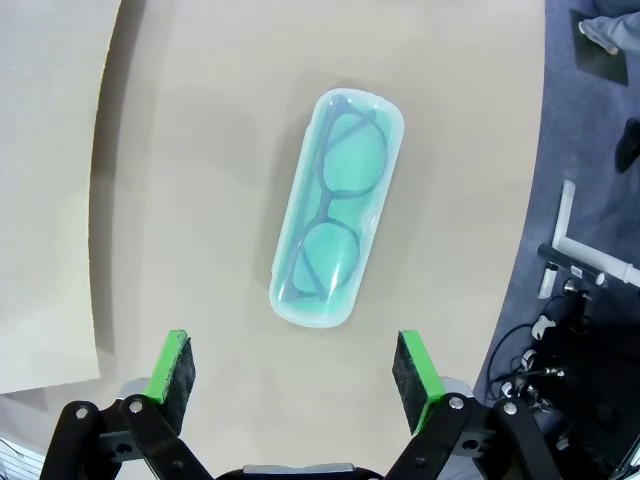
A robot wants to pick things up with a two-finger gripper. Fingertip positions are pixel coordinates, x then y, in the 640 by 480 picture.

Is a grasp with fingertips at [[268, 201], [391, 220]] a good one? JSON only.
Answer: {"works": true}

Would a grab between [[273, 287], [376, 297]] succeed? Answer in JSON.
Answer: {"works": false, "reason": "off_balance"}

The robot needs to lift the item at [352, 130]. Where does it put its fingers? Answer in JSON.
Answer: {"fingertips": [[274, 193], [386, 221]]}

